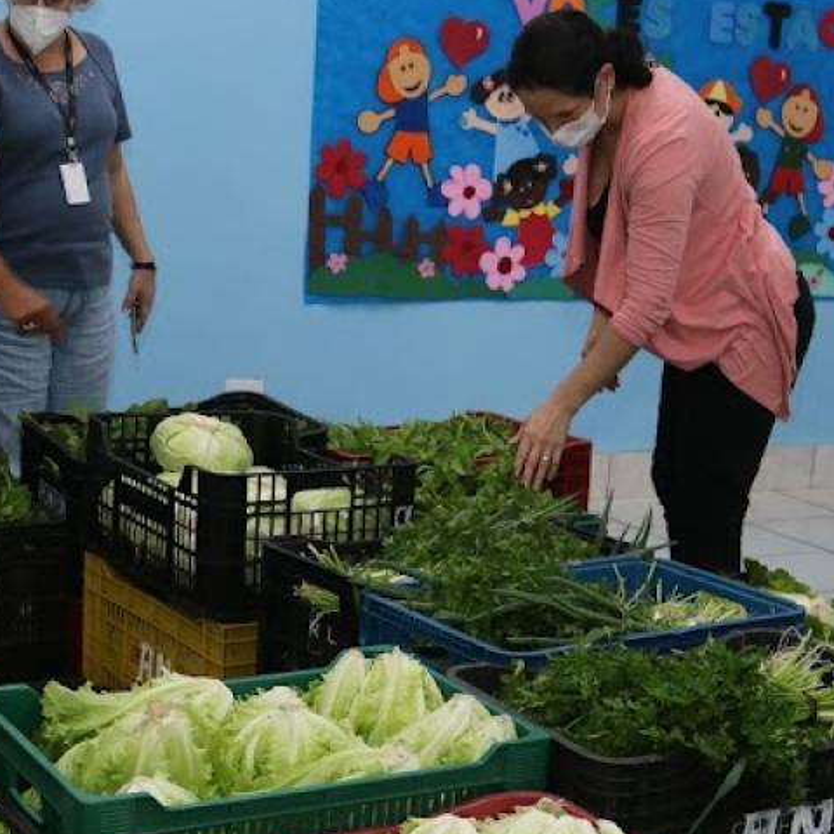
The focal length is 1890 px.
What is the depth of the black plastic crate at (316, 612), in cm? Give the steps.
Endpoints: (307, 539), (307, 669)
True size ≈ 21.8 cm
Size in pixels = 669 − 539 = 130 px
Depth = focal length × true size ÷ size in pixels = 1890 × 21.8 ÷ 130 = 316.9 cm
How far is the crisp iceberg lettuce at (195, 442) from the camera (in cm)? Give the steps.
Endpoints: (149, 448), (252, 450)
True size ≈ 20.6 cm
Size in pixels = √((252 − 149)² + (450 − 448)²) = 103 px
Depth = focal length × true size ÷ size in pixels = 1890 × 20.6 ÷ 103 = 378.0 cm
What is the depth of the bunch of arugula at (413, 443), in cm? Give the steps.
Endpoints: (330, 447), (515, 436)
True size ≈ 40.0 cm
Size in pixels = √((515 − 330)² + (447 − 436)²) = 185 px
Depth = focal length × true size ÷ size in pixels = 1890 × 40.0 ÷ 185 = 408.6 cm
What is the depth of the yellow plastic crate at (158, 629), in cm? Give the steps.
Endpoints: (80, 623), (258, 623)
True size ≈ 33.0 cm
Size in pixels = 258 − 80 = 178 px
Depth = focal length × true size ÷ size in pixels = 1890 × 33.0 ÷ 178 = 350.4 cm
